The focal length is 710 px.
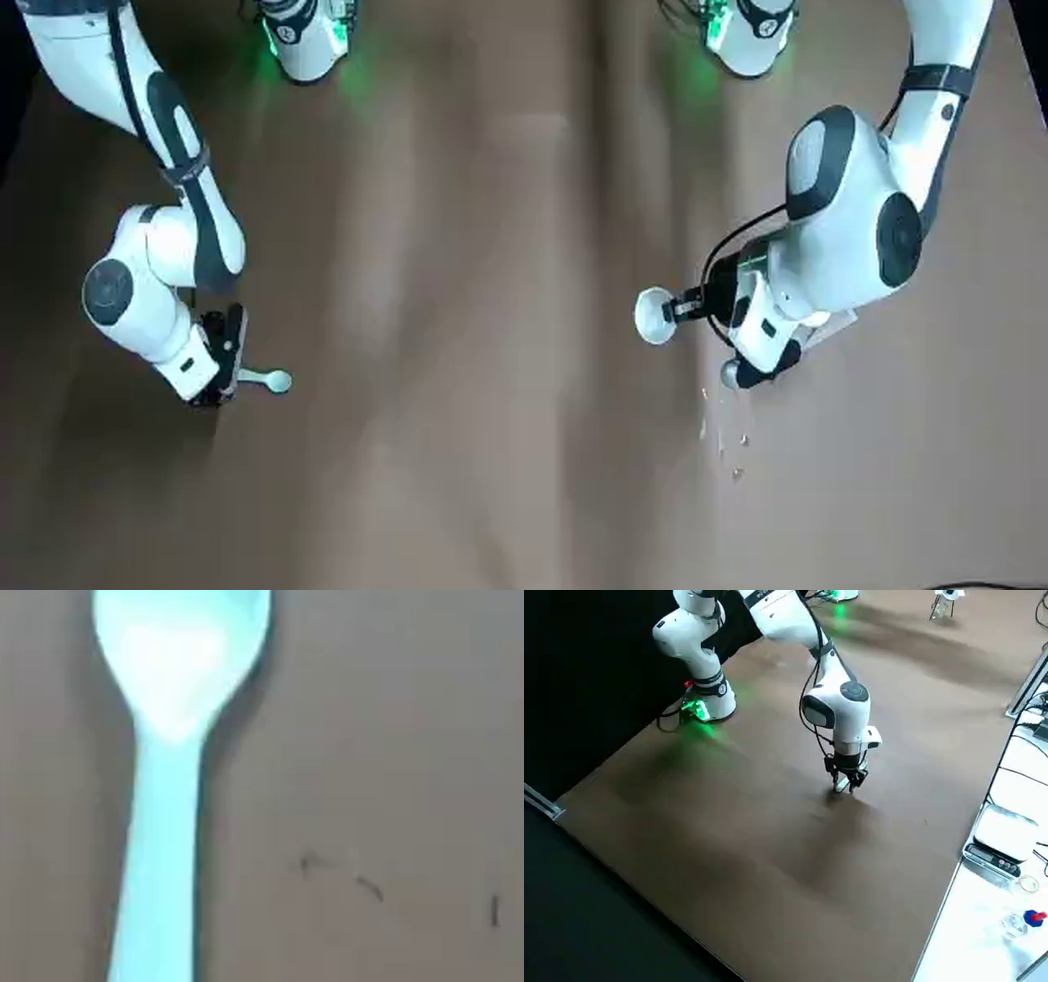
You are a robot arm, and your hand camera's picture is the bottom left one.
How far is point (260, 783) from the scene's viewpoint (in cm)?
14.7

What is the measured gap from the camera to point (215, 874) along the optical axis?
14.9 centimetres

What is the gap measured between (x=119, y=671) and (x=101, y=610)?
0.039ft

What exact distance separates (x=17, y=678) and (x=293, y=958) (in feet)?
0.270

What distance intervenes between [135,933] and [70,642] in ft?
0.199

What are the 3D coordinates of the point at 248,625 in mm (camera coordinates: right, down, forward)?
(-3, -31, 139)

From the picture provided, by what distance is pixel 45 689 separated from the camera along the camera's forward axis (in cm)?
14.1

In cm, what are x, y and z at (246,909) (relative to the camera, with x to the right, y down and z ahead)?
(-0.3, 2.6, 15.1)

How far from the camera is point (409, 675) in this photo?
147mm

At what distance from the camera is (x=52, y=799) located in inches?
5.68

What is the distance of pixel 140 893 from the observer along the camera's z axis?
0.471 feet

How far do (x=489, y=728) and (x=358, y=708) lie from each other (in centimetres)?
2.8

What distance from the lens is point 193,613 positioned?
137mm

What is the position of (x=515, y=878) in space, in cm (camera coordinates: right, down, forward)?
(5.4, 2.0, 15.5)

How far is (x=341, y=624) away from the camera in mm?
145

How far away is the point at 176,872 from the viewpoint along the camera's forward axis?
0.144m

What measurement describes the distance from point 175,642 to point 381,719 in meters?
0.045

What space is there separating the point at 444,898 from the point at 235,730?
0.188 feet
